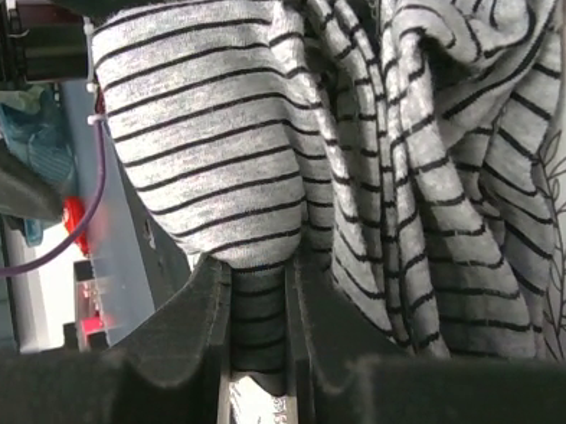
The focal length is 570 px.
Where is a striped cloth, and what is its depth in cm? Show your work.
Location: (360, 111)
Opposite edges: (107, 108), (555, 108)
Size in the image = 555 - 107 = 448 px
Real size ≈ 8.9 cm
Depth = focal length · real size / size in the image = 570 · 8.9 / 448 = 11.3 cm
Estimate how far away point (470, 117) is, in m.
0.094
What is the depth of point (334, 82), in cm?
10.9
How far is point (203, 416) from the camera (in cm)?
7.1
